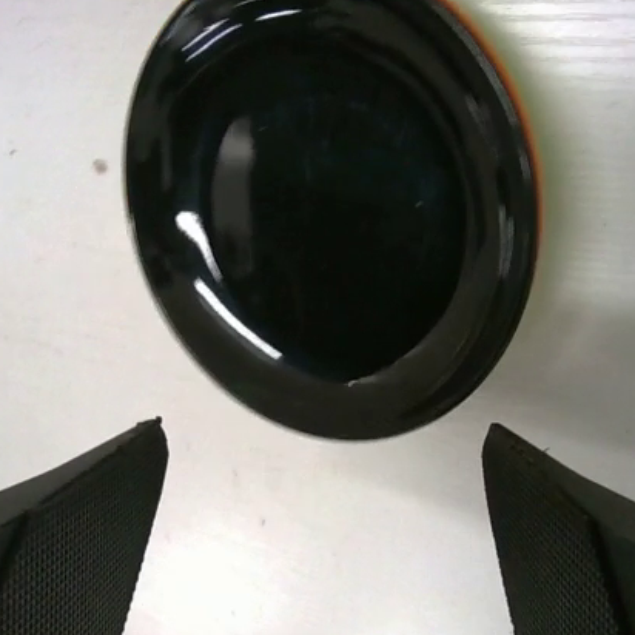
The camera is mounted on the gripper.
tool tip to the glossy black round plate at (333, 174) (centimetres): 9
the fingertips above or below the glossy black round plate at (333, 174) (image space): below
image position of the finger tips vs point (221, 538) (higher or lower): higher
